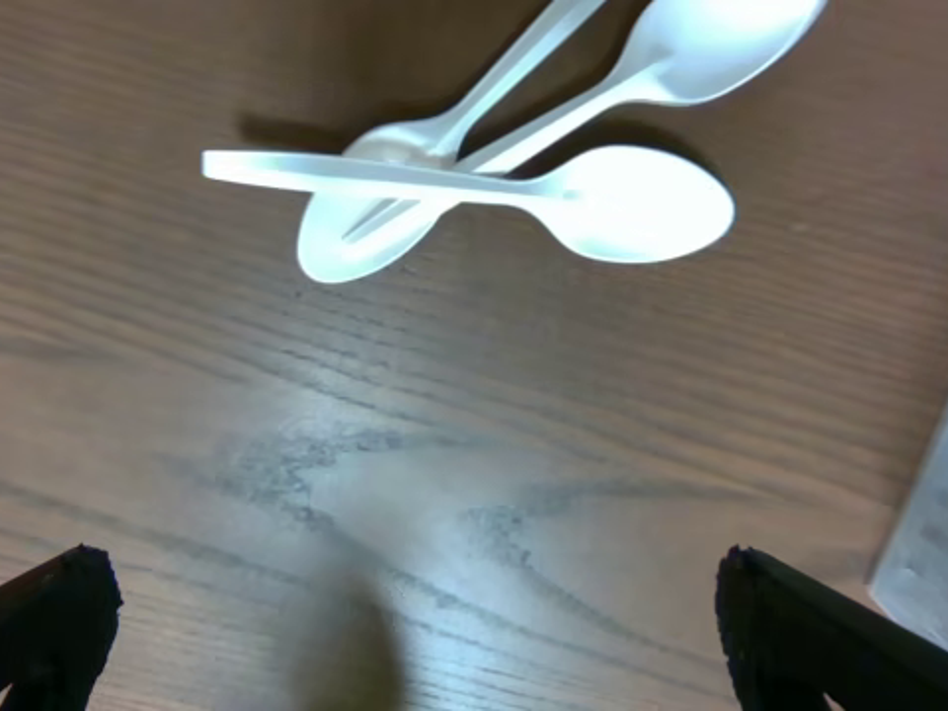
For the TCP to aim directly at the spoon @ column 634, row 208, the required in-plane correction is 7.5 centimeters to the right and 2.3 centimeters up.
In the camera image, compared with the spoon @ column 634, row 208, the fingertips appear lower.
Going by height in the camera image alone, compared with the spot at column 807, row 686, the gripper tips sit higher.
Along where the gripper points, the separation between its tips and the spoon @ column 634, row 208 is 14.2 centimeters.
